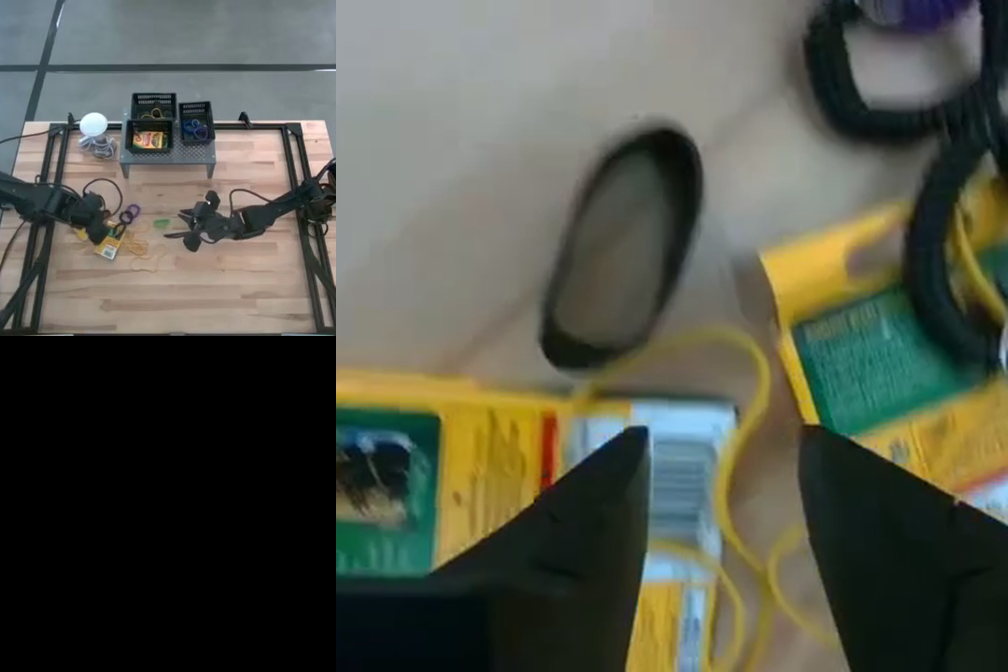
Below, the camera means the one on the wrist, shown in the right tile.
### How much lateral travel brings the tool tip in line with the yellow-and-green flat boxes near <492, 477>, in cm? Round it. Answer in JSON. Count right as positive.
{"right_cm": -5}

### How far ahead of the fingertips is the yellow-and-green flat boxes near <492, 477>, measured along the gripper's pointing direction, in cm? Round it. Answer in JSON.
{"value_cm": 2}

